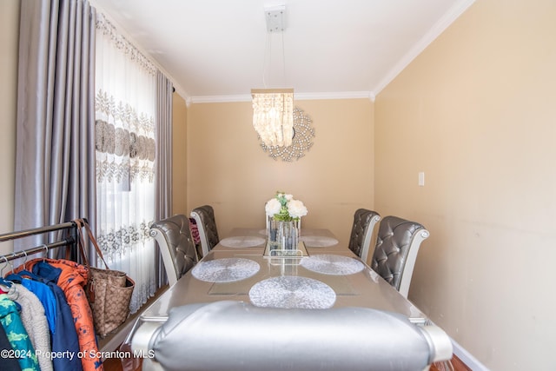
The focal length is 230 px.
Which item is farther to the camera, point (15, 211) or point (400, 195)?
point (400, 195)

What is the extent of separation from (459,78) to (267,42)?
1525 millimetres

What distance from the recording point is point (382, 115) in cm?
293

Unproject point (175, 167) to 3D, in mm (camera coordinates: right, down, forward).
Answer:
(-1321, -236, 2977)

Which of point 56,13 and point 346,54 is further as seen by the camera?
point 346,54

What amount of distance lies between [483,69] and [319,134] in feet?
6.31

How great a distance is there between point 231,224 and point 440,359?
3.03 m

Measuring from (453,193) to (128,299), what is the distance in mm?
2197

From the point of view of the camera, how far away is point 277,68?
249cm

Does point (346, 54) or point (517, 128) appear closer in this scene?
point (517, 128)

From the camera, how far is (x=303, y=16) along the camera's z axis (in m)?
1.71

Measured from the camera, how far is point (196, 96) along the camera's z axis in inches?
129

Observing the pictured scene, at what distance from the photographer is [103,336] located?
3.55ft

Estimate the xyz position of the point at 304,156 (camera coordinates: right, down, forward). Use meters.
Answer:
(0.37, -0.40, 3.24)

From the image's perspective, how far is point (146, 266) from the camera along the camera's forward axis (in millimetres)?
2201

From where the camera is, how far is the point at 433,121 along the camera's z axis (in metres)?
1.94

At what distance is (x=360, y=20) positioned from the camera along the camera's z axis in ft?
5.81

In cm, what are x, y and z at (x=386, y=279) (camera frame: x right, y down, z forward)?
(66, 57, 140)

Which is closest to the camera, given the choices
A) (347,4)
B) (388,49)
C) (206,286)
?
(206,286)

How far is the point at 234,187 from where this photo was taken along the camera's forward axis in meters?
3.31

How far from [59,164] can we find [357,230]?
7.08 ft

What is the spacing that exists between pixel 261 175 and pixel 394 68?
2.03m

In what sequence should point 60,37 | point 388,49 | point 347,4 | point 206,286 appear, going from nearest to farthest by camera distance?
point 206,286 → point 60,37 → point 347,4 → point 388,49
